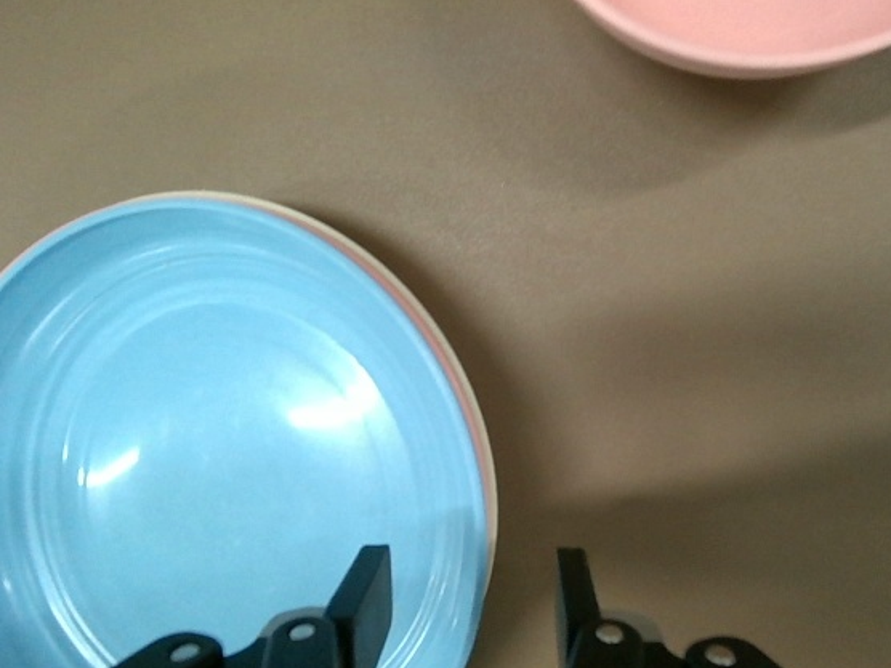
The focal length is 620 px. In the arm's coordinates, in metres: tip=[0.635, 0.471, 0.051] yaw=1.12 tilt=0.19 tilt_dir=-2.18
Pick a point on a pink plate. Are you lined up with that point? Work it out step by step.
Pink plate: at (713, 23)
Where the gripper would land: (492, 553)
Offset right in the image ≈ 0.062 m
Offset up in the image ≈ 0.151 m
Image right, in the arm's axes = (cos(yaw), sin(yaw)) = (cos(1.12), sin(1.12)) = (0.436, 0.900)
Image up, in the arm's axes = (-sin(yaw), cos(yaw)) = (-0.900, 0.436)
Move = offset right × image right + offset up × image up = 0.062 × (0.436, 0.900) + 0.151 × (-0.900, 0.436) = (-0.109, 0.122) m
Goal = tip + move = (0.635, 0.471) + (-0.109, 0.122) = (0.526, 0.593) m
Length of the move = √((-0.109)² + 0.122²) = 0.164 m
Lined up (within 0.02 m)? 0.164 ≥ 0.02, so no
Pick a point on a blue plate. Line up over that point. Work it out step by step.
Blue plate: at (233, 404)
Where the gripper would land: (492, 553)
Offset right in the image ≈ -0.095 m
Offset up in the image ≈ 0.041 m
Image right, in the arm's axes = (cos(yaw), sin(yaw)) = (cos(1.12), sin(1.12)) = (0.436, 0.900)
Image up, in the arm's axes = (-sin(yaw), cos(yaw)) = (-0.900, 0.436)
Move = offset right × image right + offset up × image up = -0.095 × (0.436, 0.900) + 0.041 × (-0.900, 0.436) = (-0.078, -0.068) m
Goal = tip + move = (0.635, 0.471) + (-0.078, -0.068) = (0.557, 0.403) m
Length of the move = √((-0.078)² + (-0.068)²) = 0.103 m
Lined up before the move (within 0.02 m)? 0.103 ≥ 0.02, so no
